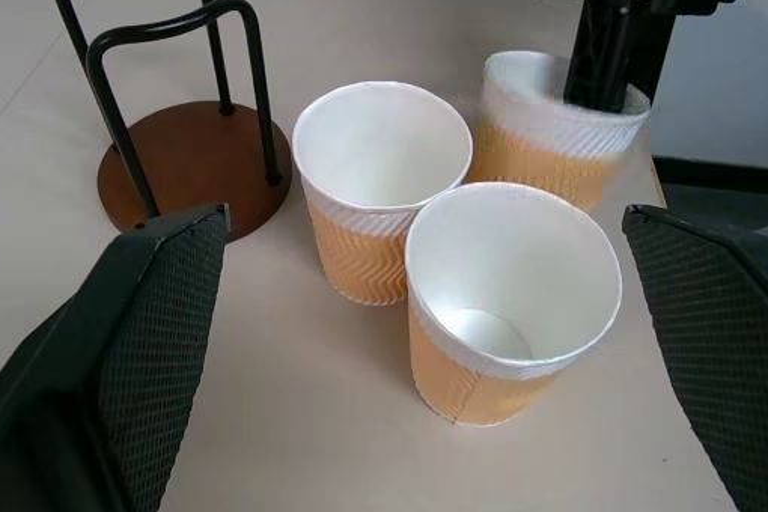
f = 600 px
[INFO] width of the paper cup at (514, 273) in scene: 7cm.
